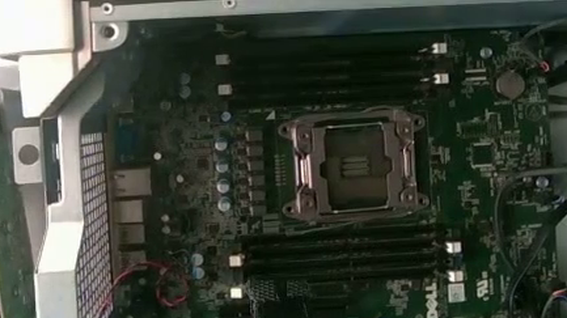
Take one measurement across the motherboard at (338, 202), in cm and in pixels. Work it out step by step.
Real size ≈ 26.3 cm
Endpoints: (110, 196), (491, 207)
Apparent size = √((491 - 110)² + (207 - 196)²) = 381 px
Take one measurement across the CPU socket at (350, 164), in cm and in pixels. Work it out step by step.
Real size ≈ 8.2 cm
Endpoints: (297, 167), (414, 161)
Apparent size = √((414 - 297)² + (167 - 161)²) = 117 px
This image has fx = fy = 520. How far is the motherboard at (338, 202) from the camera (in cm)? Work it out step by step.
Distance = focal length × real size / apparent size = 520 × 26.3 / 381 = 35.9 cm
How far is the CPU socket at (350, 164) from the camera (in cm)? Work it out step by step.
Distance = focal length × real size / apparent size = 520 × 8.2 / 117 = 36.4 cm
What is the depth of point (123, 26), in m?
0.212
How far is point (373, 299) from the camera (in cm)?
36.2
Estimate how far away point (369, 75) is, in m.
0.360
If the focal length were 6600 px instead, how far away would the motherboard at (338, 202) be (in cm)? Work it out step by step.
Distance = focal length × real size / apparent size = 6600 × 26.3 / 381 = 455.6 cm
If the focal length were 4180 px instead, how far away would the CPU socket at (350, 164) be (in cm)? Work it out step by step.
Distance = focal length × real size / apparent size = 4180 × 8.2 / 117 = 293.0 cm
